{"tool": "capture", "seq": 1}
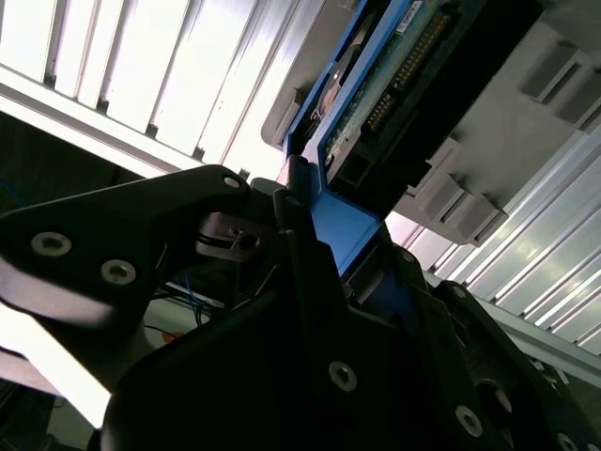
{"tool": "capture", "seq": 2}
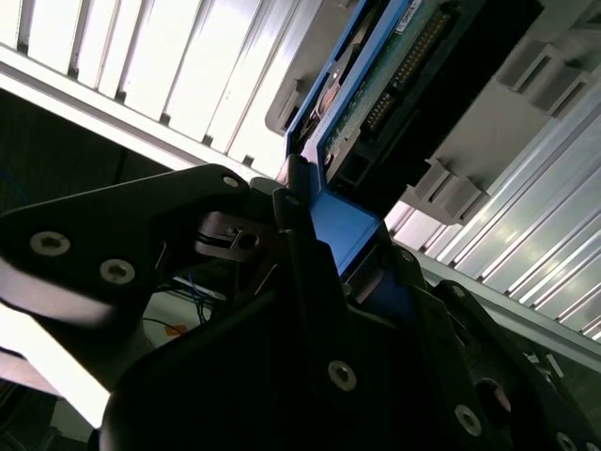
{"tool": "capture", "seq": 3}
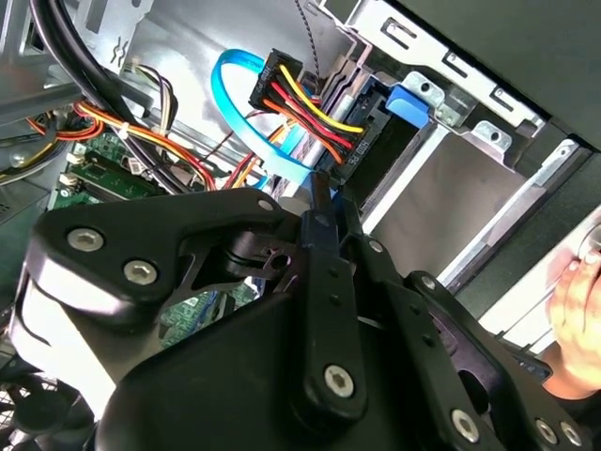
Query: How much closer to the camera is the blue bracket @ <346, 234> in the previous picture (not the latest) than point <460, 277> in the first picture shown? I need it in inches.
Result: 8.9 inches.
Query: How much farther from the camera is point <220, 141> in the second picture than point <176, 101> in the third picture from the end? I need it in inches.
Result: 2.0 inches.
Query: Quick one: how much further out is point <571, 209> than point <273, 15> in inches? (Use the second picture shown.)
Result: ~3.0 inches.
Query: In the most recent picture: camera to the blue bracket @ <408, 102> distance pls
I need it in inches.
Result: ~5.4 inches.
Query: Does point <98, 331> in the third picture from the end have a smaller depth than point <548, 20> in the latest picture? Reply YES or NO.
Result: YES.
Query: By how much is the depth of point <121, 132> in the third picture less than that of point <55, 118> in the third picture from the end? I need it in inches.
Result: 3.4 inches.
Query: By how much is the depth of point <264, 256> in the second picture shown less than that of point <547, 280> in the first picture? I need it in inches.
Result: 9.7 inches.
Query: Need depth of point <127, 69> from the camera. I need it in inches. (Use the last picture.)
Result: ~9.7 inches.
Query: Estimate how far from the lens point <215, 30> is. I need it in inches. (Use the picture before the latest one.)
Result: ~11.3 inches.
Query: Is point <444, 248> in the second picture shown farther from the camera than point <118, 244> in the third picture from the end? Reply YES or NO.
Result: YES.
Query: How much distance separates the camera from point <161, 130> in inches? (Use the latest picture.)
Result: ~9.4 inches.
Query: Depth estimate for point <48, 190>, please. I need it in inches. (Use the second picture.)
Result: ~51.0 inches.
